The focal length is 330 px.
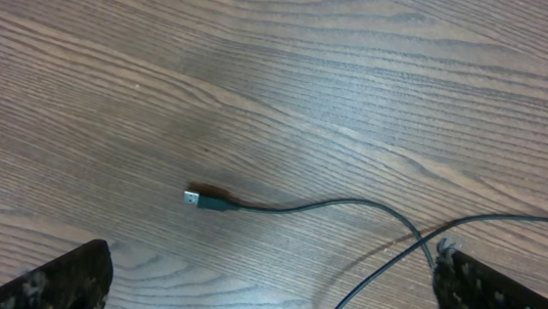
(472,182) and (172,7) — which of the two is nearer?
(172,7)

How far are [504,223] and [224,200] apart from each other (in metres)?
0.265

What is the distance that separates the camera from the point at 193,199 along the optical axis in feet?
0.967

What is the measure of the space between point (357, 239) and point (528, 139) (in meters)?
0.185

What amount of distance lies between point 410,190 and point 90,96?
300 millimetres

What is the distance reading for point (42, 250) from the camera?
30.5cm

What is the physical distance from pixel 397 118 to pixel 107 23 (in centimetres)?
26.9

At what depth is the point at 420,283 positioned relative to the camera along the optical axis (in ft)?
1.040

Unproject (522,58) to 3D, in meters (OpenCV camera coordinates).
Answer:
(0.229, -0.088, 0.296)

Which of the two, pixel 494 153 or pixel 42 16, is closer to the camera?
pixel 42 16

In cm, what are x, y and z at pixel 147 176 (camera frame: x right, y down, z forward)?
(-11.3, 2.0, 30.0)

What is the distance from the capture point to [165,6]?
11.18 inches

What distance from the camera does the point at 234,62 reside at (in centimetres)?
29.0

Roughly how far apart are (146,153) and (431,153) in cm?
25.9

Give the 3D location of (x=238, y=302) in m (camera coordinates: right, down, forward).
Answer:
(-0.033, 0.138, 0.315)

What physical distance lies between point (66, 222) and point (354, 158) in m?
0.267

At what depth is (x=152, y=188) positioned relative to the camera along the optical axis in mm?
301

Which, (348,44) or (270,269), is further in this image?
(270,269)

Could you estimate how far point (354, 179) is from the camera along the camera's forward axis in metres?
0.304

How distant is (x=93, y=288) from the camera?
0.087 m

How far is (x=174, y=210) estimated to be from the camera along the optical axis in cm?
30.4
